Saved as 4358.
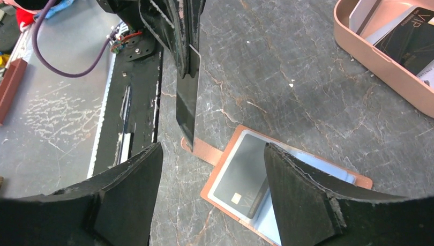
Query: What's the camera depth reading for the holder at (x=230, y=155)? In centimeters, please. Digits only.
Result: 28.8
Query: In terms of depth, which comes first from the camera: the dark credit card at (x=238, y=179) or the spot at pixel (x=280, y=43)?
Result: dark credit card at (x=238, y=179)
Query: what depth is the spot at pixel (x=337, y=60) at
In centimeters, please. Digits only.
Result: 29.6
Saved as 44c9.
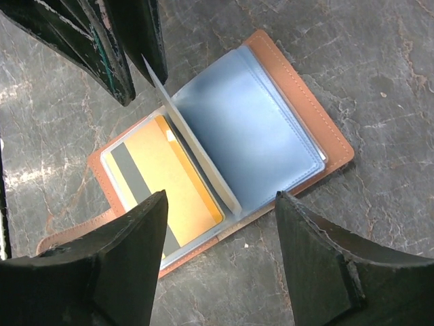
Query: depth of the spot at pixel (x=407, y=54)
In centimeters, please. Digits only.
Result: 17.8
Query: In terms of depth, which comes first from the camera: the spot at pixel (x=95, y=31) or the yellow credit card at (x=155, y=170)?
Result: spot at pixel (x=95, y=31)
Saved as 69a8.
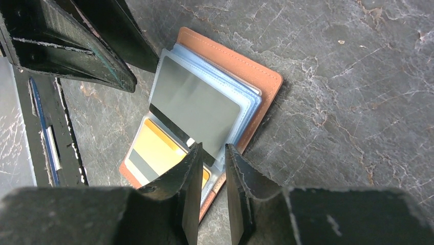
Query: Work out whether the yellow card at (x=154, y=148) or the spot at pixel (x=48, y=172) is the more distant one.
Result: spot at pixel (x=48, y=172)
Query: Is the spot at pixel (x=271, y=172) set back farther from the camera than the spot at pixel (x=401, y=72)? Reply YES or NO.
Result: YES
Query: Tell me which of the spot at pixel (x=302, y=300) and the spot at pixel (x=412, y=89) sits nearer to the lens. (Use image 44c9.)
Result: spot at pixel (x=302, y=300)
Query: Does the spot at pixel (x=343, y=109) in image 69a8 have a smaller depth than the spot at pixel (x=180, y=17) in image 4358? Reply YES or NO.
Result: YES
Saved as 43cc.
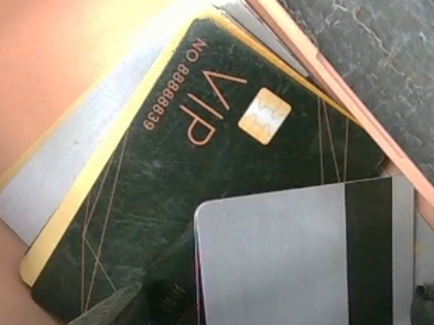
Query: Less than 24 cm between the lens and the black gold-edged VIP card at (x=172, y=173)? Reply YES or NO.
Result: YES
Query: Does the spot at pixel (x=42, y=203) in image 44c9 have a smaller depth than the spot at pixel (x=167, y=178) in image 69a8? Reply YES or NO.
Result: NO
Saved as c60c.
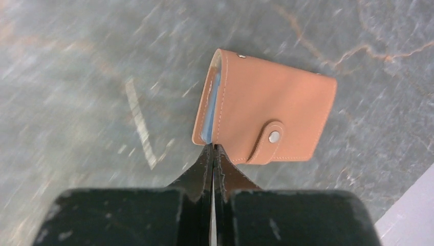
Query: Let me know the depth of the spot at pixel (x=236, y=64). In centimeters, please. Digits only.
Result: 14.5
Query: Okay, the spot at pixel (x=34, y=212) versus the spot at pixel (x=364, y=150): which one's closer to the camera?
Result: spot at pixel (x=34, y=212)
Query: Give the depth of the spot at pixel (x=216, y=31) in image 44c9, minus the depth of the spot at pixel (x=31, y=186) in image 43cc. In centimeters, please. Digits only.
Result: 4.8
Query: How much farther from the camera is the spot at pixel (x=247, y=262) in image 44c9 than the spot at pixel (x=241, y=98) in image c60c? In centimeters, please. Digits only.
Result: 3.7
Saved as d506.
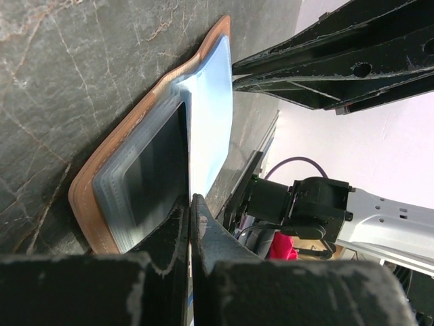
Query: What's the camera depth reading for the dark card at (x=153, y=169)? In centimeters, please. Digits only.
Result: 12.9
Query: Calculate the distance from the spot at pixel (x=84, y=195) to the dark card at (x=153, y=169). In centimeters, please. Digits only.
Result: 4.0
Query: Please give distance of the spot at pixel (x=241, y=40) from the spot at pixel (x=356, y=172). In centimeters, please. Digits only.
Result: 57.6
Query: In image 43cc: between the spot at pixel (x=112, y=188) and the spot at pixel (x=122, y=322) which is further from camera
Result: spot at pixel (x=112, y=188)
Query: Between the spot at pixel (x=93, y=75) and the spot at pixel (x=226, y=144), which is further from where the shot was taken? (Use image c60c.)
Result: spot at pixel (x=226, y=144)
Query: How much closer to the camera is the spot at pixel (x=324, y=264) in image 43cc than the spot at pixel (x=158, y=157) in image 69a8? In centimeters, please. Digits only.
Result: 5.8
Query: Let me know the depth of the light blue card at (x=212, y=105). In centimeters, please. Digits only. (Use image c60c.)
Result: 15.6
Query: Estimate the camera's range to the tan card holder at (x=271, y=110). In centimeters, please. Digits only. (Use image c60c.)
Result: 16.5
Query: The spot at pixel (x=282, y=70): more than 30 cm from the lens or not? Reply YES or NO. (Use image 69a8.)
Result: NO
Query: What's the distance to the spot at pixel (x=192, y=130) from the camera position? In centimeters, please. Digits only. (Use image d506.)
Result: 15.8
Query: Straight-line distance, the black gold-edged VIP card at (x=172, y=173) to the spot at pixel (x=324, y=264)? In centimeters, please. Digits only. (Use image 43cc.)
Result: 4.3
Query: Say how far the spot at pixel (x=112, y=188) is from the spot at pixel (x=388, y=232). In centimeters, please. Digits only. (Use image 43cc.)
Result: 6.8
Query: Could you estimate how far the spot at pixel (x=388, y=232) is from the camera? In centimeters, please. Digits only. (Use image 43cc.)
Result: 14.1
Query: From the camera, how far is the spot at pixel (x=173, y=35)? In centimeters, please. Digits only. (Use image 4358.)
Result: 17.7
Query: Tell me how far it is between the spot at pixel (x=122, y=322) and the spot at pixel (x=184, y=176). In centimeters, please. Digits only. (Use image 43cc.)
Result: 4.0
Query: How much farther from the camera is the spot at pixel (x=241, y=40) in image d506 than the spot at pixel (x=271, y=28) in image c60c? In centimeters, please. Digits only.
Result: 7.8
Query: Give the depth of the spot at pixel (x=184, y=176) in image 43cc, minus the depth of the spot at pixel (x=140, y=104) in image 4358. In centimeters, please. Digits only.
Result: -25.6
